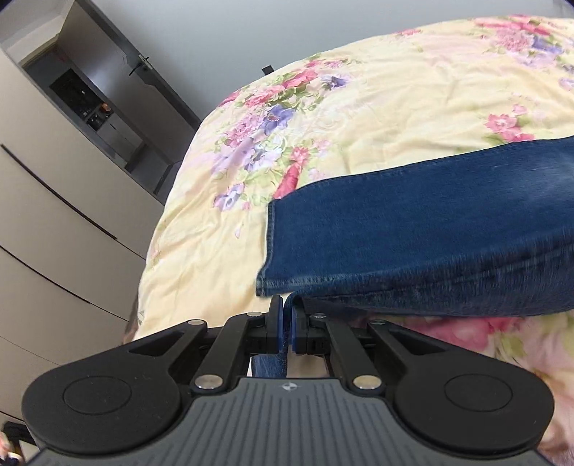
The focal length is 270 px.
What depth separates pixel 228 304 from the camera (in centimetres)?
37.2

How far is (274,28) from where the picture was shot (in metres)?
1.491

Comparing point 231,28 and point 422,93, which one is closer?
point 422,93

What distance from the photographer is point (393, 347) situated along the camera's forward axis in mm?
74

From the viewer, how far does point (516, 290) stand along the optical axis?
0.197 m

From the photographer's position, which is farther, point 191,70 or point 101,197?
point 191,70

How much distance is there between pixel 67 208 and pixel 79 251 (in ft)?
0.822

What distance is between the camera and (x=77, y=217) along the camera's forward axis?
1166mm

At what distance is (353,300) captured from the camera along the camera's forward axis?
0.292 metres

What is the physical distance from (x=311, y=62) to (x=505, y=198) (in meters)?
0.772

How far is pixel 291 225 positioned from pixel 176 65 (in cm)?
220.9

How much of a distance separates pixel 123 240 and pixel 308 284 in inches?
58.52

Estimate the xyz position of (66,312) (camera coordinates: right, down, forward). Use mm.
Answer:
(-1134, 401, 999)

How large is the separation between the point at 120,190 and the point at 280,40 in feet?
4.885

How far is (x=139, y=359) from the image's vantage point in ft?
0.206

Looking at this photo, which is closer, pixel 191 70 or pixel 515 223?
pixel 515 223

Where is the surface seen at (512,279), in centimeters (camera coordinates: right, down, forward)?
(23.2, 4.7, 20.3)

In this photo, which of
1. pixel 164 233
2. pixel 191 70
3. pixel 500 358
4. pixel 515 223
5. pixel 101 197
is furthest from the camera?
pixel 191 70

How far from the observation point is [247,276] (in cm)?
39.3

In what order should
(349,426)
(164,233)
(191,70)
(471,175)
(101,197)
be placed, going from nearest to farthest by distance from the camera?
(349,426) < (471,175) < (164,233) < (101,197) < (191,70)

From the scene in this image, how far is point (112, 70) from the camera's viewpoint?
1.569 meters

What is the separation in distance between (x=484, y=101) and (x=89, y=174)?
69.77 inches

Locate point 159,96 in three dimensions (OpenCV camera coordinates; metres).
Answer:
(-1.017, -1.091, 1.782)
